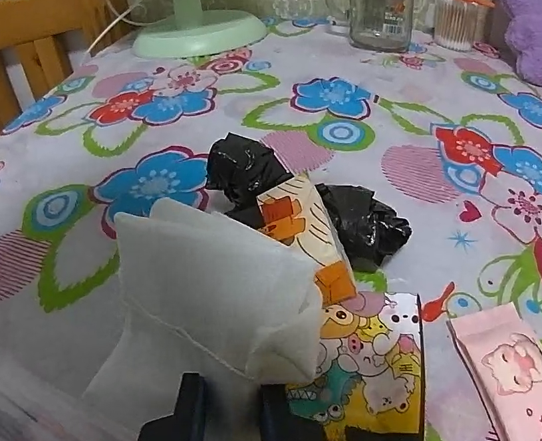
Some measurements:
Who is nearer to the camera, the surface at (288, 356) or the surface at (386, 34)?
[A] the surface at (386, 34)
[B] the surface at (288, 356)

B

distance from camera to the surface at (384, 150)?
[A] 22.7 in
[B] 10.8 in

B

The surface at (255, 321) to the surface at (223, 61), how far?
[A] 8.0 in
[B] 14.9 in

B

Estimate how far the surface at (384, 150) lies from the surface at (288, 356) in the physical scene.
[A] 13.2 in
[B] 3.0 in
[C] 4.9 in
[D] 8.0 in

D

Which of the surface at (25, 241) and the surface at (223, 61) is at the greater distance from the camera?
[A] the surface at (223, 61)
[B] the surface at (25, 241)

A

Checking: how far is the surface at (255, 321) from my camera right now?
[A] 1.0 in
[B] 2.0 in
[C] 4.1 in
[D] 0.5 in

C

